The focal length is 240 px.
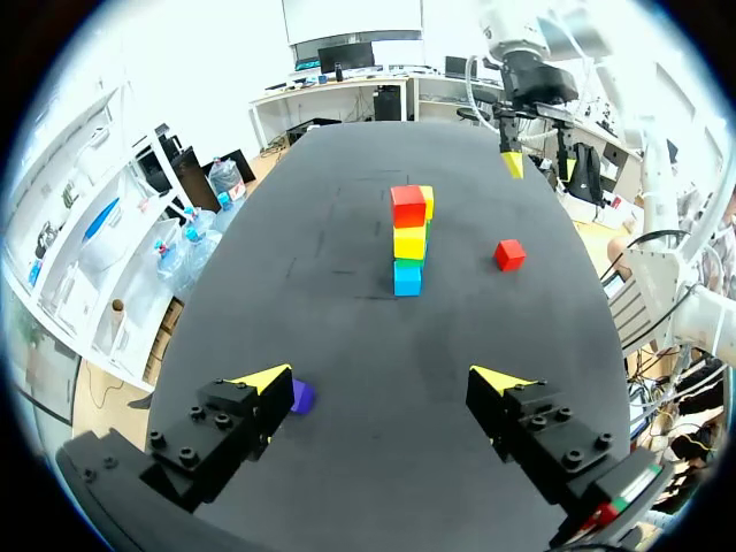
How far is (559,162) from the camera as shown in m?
0.254

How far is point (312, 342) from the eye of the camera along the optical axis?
0.264 m

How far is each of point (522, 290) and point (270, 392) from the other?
0.311 meters

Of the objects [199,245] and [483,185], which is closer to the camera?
[483,185]

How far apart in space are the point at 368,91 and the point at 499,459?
3.360 m

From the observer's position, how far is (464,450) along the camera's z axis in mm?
184

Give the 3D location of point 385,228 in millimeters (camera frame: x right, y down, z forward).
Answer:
(10, -81, 364)

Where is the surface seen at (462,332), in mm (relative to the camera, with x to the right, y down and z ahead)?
(95, 59, 259)

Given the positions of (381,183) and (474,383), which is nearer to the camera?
(474,383)

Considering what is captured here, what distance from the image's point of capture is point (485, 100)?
161.4cm

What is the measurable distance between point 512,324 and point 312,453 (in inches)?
10.46

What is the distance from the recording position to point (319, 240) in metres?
0.358

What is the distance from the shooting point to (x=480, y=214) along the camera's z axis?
1.225ft

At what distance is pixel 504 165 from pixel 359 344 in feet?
1.741

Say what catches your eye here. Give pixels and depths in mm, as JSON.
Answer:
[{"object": "purple cube", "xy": [300, 397], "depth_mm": 200}]

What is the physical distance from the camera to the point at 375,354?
0.252 metres

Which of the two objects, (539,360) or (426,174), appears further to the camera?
(426,174)

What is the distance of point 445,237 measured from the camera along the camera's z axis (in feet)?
1.132
